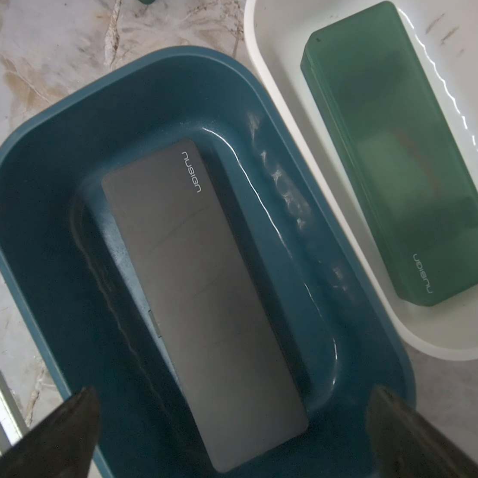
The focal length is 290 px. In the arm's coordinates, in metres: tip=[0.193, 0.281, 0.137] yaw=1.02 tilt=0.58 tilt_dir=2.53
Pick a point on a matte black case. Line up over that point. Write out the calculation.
Matte black case: at (208, 305)
Spot straight below the gripper: (230, 340)
Offset right in the image ≈ -0.015 m
Offset up in the image ≈ 0.020 m
Image right, in the arm's axes = (cos(yaw), sin(yaw)) = (cos(1.02), sin(1.02)) = (0.523, 0.852)
Image up, in the arm's axes = (-sin(yaw), cos(yaw)) = (-0.852, 0.523)
Move = offset right · image right + offset up · image up = -0.015 · (0.523, 0.852) + 0.020 · (-0.852, 0.523) = (-0.025, -0.002) m
Target = tip + move = (0.193, 0.281) + (-0.025, -0.002) = (0.168, 0.279) m
Length of the move = √((-0.025)² + (-0.002)²) = 0.025 m
Lined up to begin with (within 0.02 m)? 0.025 ≥ 0.02, so no
